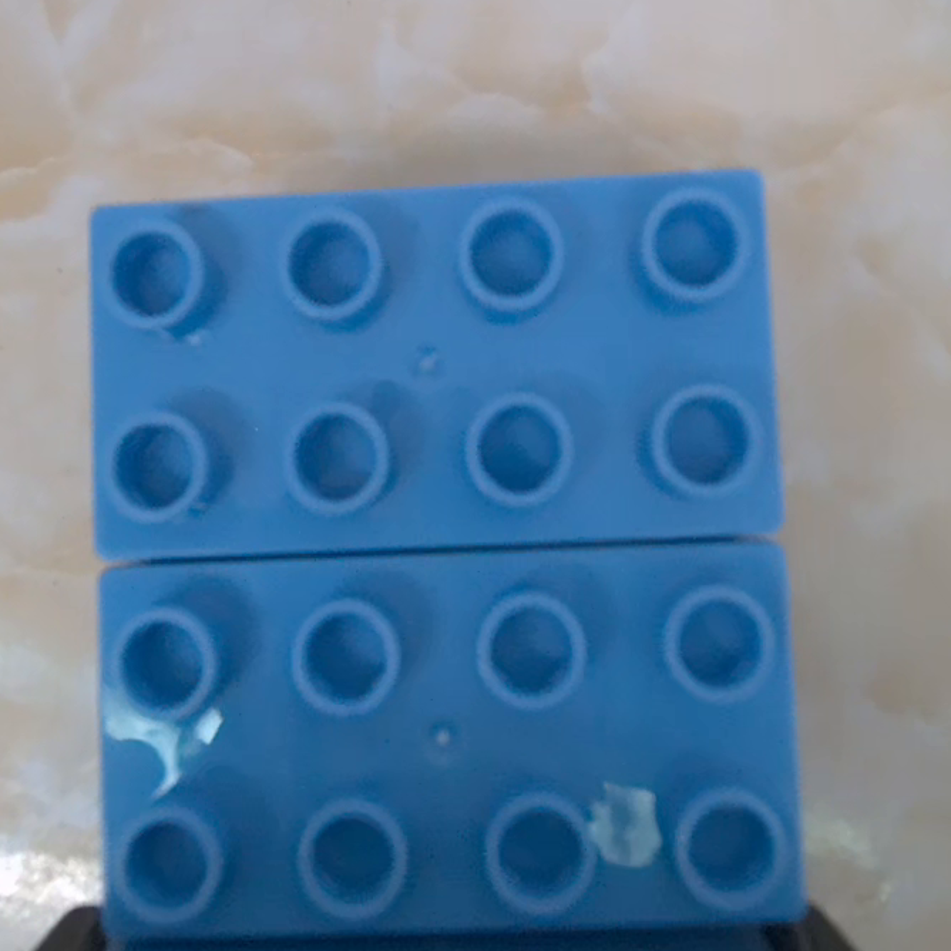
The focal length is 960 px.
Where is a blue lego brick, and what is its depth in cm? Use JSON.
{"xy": [446, 368], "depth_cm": 8.4}
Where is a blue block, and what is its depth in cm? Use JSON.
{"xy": [493, 735], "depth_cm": 8.2}
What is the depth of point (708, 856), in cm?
8.1
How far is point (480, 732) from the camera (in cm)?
8.2
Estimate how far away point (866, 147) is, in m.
0.128
